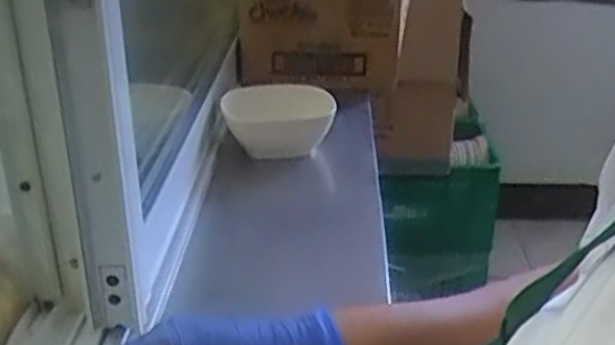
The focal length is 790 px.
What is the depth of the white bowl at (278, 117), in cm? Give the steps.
Edge pixels: (221, 111), (337, 106)
Physical size ≈ 14.3 cm
Size in pixels = √((337 − 221)² + (111 − 106)²) = 116 px
Depth = focal length × physical size ÷ size in pixels = 790 × 14.3 ÷ 116 = 97.4 cm
